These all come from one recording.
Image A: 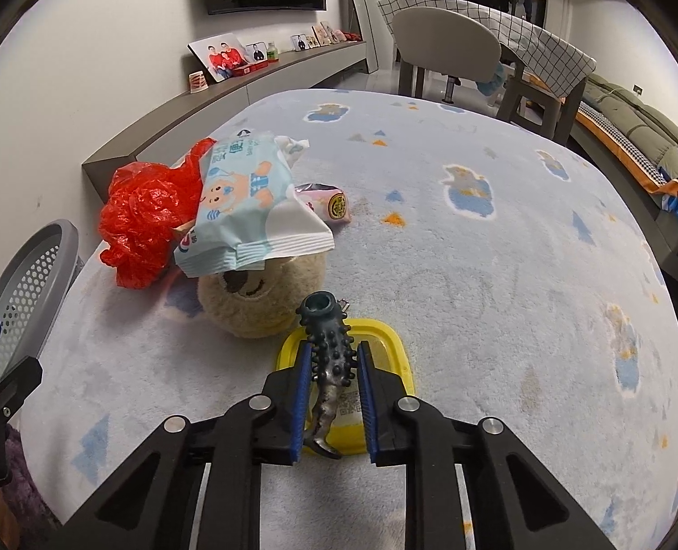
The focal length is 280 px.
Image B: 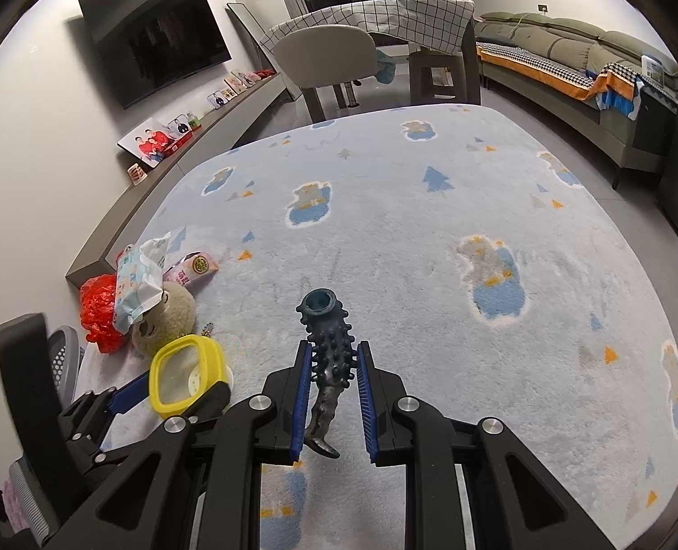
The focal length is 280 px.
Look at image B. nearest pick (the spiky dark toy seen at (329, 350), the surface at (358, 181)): the spiky dark toy seen at (329, 350)
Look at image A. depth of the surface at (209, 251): 10.7 cm
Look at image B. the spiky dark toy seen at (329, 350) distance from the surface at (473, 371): 10.6 cm
